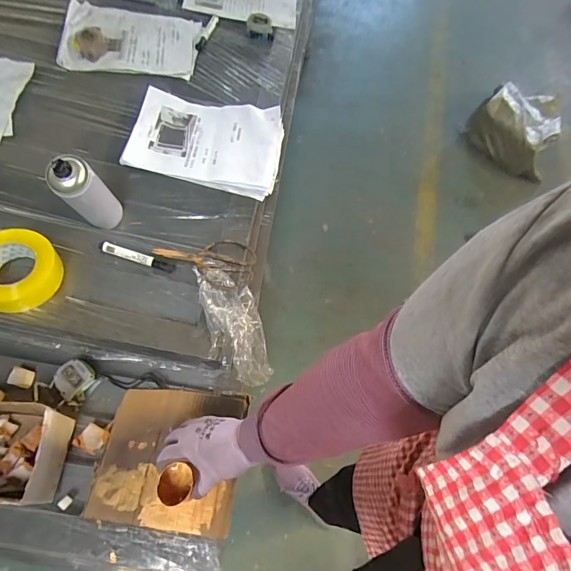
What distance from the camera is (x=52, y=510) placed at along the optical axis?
56.1cm

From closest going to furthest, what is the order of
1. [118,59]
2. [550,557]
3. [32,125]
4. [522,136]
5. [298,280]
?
[550,557] < [32,125] < [118,59] < [298,280] < [522,136]

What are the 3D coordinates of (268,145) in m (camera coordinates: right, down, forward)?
(-0.037, -0.285, 0.819)

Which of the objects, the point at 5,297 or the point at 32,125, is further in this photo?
the point at 32,125

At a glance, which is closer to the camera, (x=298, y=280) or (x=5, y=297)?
(x=5, y=297)

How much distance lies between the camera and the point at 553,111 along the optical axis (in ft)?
7.14

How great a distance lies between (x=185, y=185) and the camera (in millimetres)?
772

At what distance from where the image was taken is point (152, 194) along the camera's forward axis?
29.84 inches

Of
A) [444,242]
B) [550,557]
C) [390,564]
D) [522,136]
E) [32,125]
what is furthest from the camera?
[522,136]

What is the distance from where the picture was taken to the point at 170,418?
65.2cm

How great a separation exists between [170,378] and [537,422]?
0.63 m

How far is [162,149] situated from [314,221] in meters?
0.96

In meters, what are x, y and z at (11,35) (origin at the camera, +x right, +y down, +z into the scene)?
(-0.633, -0.573, 0.907)

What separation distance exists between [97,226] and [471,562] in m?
0.72

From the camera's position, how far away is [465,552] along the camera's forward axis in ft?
0.70

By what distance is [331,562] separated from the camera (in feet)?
3.59

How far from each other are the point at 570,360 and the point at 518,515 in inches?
3.15

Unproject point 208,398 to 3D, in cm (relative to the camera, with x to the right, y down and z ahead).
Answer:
(-13.8, 20.2, 67.7)

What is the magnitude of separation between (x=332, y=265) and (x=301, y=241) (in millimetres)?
160

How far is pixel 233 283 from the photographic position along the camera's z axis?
678mm

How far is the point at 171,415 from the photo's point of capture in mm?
655

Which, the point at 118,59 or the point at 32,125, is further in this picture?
the point at 118,59

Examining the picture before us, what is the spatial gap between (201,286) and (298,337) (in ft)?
2.70
